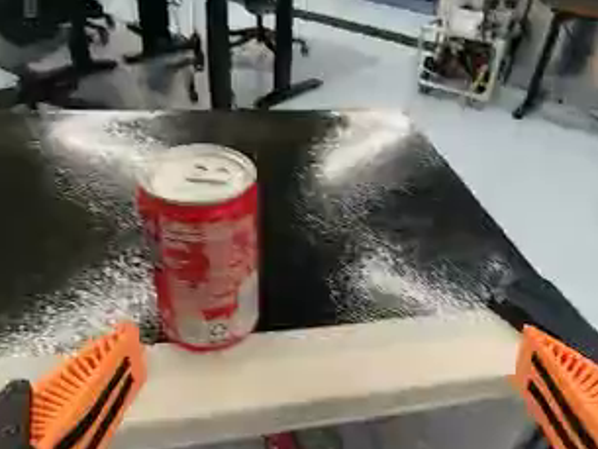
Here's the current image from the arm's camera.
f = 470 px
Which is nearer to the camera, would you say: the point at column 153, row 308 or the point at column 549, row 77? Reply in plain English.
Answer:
The nearer one is the point at column 153, row 308.
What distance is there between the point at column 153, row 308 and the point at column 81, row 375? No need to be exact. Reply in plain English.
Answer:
roughly 16 cm
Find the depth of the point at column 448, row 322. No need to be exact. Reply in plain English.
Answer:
It's about 29 cm away.
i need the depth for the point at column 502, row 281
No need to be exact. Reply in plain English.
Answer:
Somewhere near 33 cm.
